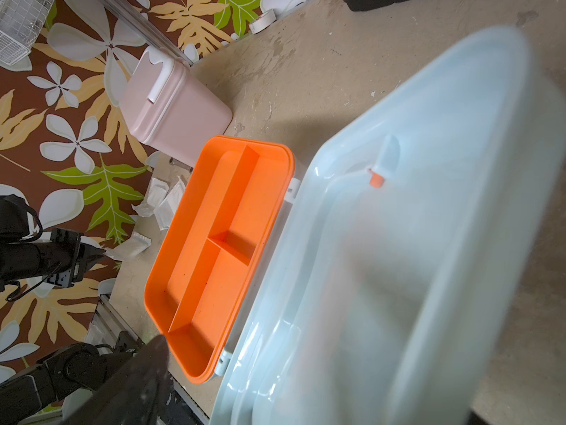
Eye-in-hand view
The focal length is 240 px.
- what sideways move puts the gripper in line with the orange tray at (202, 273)? Round it.
- 8 cm to the left.
- camera to the orange tray distance pls
Round it.
- I'd say 29 cm.
